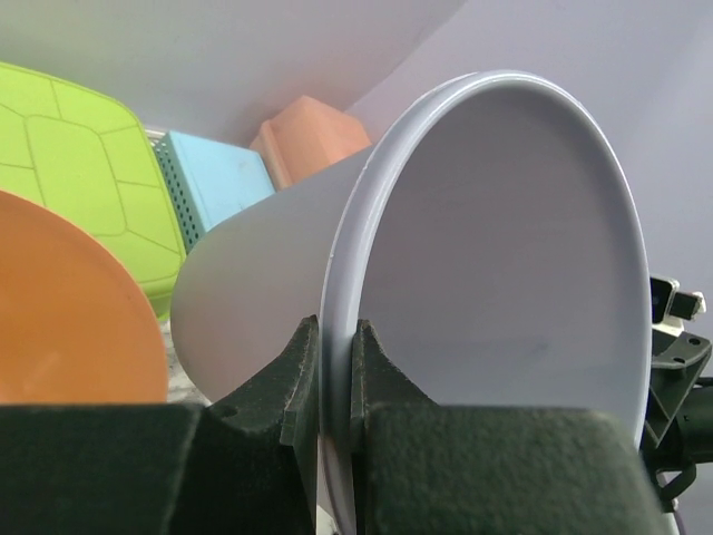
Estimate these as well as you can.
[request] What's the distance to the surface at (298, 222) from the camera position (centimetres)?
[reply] The depth is 19.1 centimetres.
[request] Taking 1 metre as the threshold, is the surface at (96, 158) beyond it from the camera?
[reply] no
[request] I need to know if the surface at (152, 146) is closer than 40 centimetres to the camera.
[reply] no
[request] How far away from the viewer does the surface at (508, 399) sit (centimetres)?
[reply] Roughly 29.5 centimetres from the viewpoint.
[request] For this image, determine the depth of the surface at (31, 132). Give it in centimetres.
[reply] 49.7 centimetres, roughly.
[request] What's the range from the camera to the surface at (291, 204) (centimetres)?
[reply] Its depth is about 21.0 centimetres.
